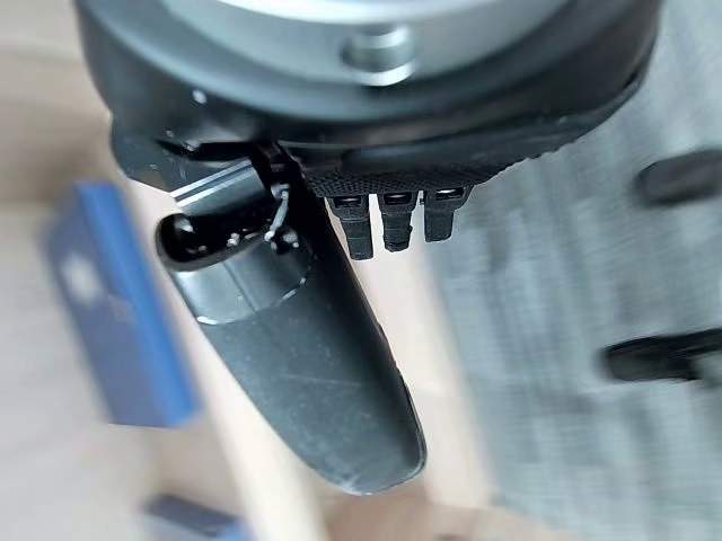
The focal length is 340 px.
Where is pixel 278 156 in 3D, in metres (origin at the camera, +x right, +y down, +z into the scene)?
(-0.015, -0.023, 0.061)

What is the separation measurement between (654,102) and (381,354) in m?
0.654

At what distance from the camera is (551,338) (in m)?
0.665

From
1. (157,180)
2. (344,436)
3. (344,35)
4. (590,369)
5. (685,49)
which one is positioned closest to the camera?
(344,35)

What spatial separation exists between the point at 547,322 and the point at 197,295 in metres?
0.720

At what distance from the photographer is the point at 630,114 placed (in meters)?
0.513

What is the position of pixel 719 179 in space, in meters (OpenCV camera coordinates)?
(0.499, -0.143, 0.466)

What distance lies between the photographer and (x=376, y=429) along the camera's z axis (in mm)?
83

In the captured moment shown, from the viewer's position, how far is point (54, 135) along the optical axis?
32.2 cm

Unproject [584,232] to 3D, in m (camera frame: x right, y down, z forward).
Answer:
(0.386, -0.085, 0.587)

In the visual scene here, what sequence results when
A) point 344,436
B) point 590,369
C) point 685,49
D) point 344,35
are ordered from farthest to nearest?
point 590,369
point 685,49
point 344,436
point 344,35

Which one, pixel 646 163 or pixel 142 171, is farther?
pixel 646 163

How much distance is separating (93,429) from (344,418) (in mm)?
589

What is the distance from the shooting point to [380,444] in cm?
8.6

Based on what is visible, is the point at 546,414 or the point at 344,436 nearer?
the point at 344,436

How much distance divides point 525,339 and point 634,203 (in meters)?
0.303

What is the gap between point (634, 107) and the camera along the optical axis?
0.508m

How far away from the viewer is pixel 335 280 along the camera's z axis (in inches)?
2.77

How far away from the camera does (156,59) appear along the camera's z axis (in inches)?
1.64

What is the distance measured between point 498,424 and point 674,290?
1.404ft

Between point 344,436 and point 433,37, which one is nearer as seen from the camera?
point 433,37

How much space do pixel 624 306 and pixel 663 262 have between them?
9.0 centimetres

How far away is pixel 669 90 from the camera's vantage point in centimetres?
48.1
